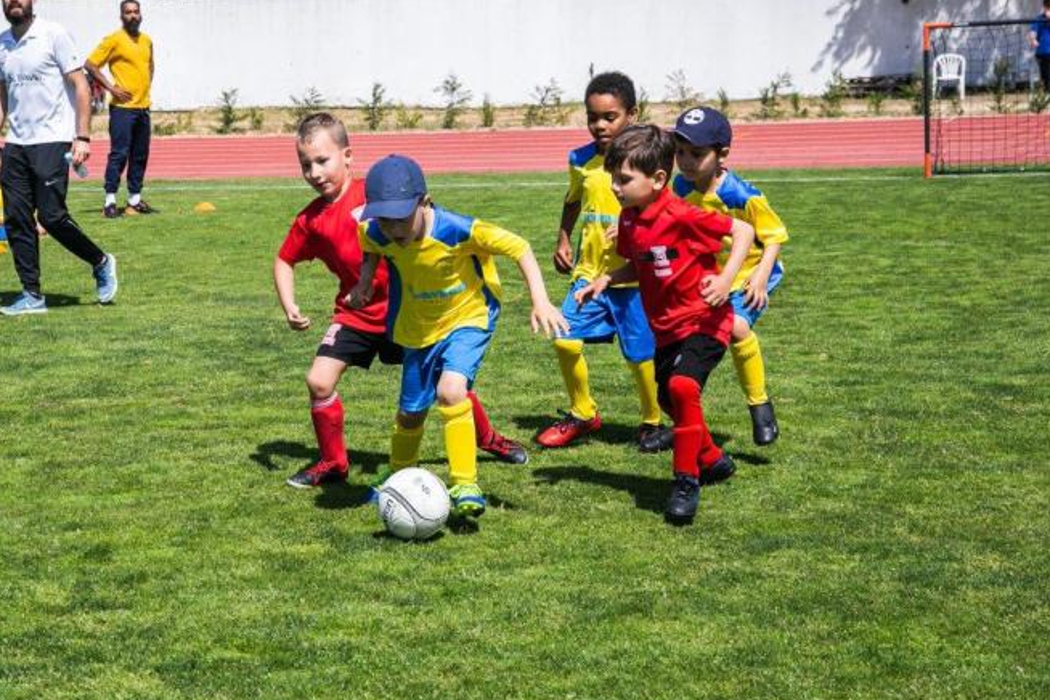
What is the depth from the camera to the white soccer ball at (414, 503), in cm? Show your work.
Edges: (376, 503), (451, 503)
Physical size parallel to the image plane ≈ 27.0 cm
Size in pixels = 451 - 376 = 75 px
Focal length ≈ 1620 px
Depth = focal length × physical size / size in pixels = 1620 × 27.0 / 75 = 583.2 cm
